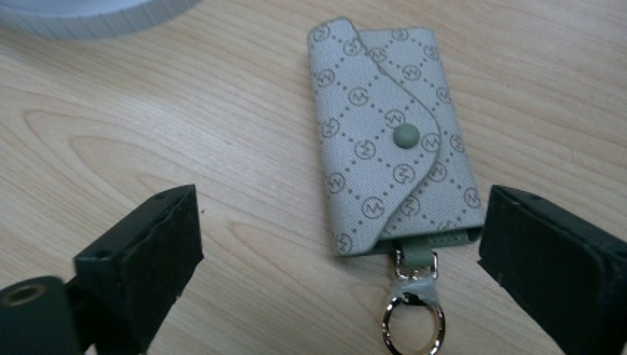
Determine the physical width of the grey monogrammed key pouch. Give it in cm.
5.9 cm
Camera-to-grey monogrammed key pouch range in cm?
12.4 cm
